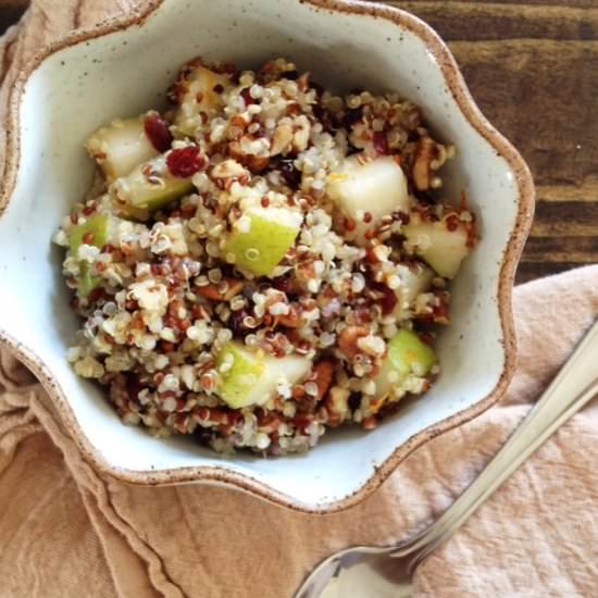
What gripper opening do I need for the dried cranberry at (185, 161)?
about 8 mm
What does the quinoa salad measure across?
about 119 mm
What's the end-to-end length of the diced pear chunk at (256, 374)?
about 24 mm
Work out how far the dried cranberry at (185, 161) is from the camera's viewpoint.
about 402 mm
